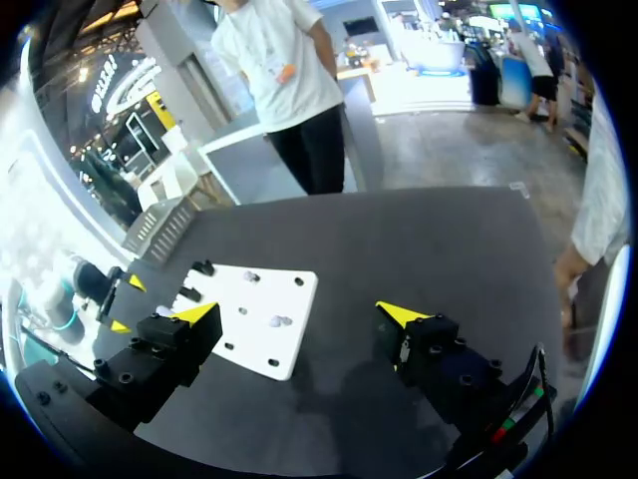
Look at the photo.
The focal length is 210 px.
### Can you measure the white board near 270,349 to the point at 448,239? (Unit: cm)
About 28.7 centimetres.

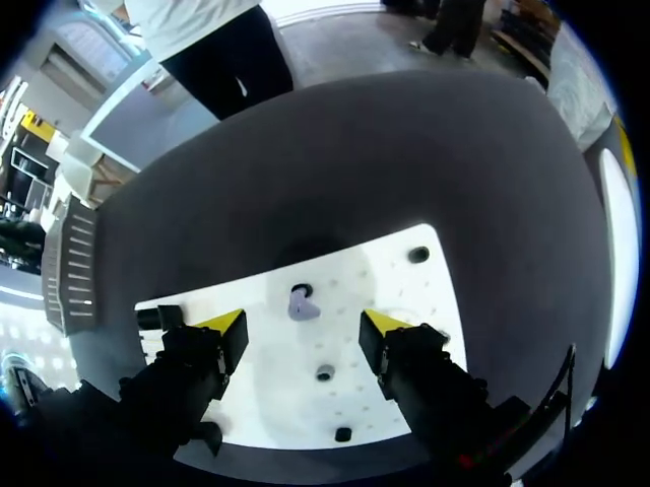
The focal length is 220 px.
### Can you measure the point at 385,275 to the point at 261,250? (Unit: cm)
About 9.1 centimetres.

